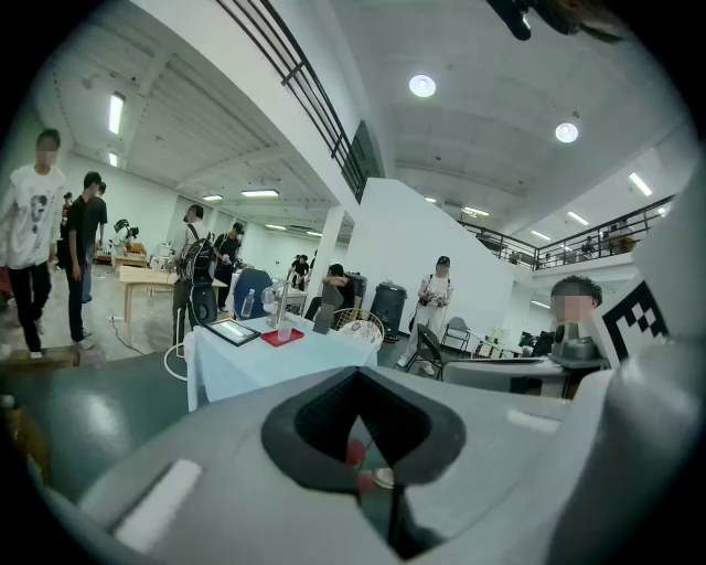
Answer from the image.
Input: Depth estimate for the point @ column 284, row 327, please. Give it in centimeters. Roughly is fine.
Output: 67
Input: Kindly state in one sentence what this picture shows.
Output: The picture shows a large indoor space with several people, tables and chairs, seen through a wide-angle camera mounted on a grey device.
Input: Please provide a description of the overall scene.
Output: The photograph is a wide-angle view of a spacious indoor hall with white walls, ceiling lights and an upper level bordered by dark railings. Several people are standing or sitting around the hall, and a table with a cloth over it stands near the centre with various items on top. Part of a grey device with a dark-rimmed opening fills the foreground.
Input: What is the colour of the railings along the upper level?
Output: Black
Input: What's the z-distance of pixel column 499, row 331 from the camera in centimeters? Roughly is fine.
Output: 139
Input: Tell me the distance between the camera and pixel column 312, row 338. Give it in centimeters. Roughly is fine.
Output: 81
